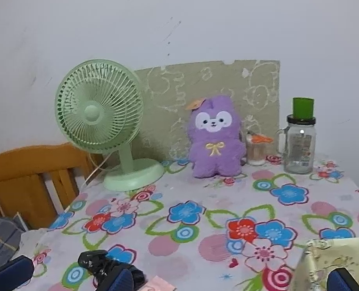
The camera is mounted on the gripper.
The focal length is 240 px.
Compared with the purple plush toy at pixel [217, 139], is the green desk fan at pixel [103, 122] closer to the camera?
yes
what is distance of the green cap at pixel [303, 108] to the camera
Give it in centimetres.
49.7 centimetres
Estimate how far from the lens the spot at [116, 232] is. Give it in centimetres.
42.1 centimetres
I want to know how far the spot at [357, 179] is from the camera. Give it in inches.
25.1 inches
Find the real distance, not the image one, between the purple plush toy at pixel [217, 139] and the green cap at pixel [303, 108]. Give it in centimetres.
21.8 centimetres
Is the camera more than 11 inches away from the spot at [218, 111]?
yes
